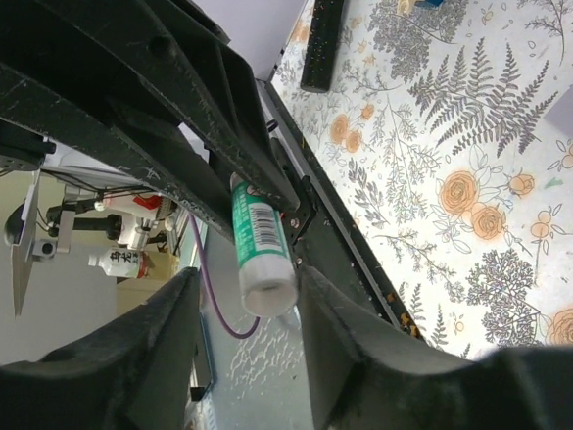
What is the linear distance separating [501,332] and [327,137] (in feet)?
1.105

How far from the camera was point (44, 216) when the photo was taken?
2.918 ft

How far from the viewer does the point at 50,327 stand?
6.916ft

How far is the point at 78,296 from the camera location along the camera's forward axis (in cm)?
226.6

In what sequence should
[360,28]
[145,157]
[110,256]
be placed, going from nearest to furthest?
[145,157], [360,28], [110,256]

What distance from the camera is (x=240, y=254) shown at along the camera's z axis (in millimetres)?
154

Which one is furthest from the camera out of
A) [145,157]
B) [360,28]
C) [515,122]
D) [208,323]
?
[208,323]

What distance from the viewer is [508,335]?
1.090 ft

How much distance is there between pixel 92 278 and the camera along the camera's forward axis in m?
2.360

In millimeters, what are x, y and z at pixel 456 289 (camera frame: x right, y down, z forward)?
(146, 65, 378)

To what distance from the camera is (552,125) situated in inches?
12.96

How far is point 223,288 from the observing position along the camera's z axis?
81.9 centimetres

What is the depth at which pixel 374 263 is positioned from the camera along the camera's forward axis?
472mm

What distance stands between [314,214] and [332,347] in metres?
0.501

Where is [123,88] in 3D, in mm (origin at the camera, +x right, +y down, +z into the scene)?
(-67, -52, 170)

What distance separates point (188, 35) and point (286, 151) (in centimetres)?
50.6

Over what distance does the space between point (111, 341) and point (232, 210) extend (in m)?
0.114

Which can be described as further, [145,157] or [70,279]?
[70,279]

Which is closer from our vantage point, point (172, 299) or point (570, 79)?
point (172, 299)

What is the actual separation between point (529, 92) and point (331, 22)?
0.319 meters

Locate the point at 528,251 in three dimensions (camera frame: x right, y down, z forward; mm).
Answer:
(179, 27, 330)

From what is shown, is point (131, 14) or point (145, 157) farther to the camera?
point (145, 157)

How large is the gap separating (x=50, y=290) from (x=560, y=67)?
247.6 cm
